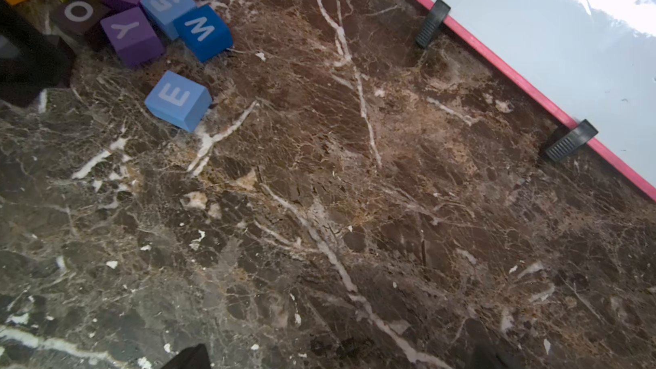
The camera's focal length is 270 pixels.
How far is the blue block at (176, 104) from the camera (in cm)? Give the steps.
Real size ~ 3.1 cm
Edges: (168, 122), (189, 79)
Size in the image = sqrt((189 - 168)**2 + (122 - 79)**2) = 48 px
Distance from the camera = focal length * real size / size in the image = 270 * 3.1 / 48 = 17.4 cm
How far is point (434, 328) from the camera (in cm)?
18.0
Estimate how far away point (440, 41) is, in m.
0.249
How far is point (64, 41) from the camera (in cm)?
19.4
